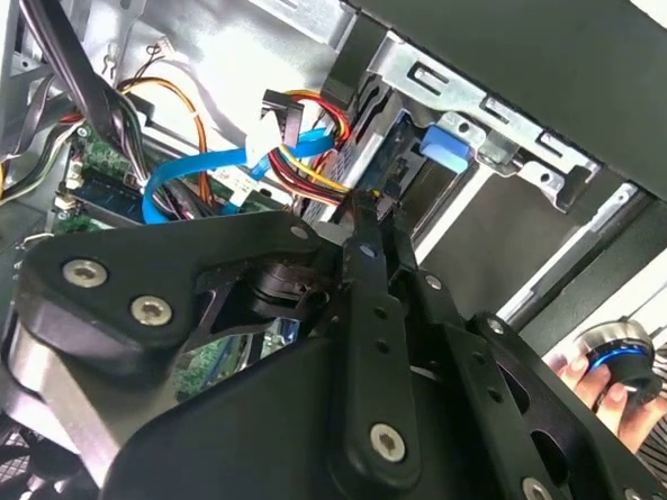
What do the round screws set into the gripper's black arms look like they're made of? They look like they are made of metal.
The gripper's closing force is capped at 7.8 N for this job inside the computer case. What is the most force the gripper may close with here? 7.8 N
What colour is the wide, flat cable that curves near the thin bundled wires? The wide, flat cable is bright blue.
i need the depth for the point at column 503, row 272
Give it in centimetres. The camera is 20.3 centimetres from the point at column 503, row 272.
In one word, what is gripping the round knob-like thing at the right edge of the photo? Hand
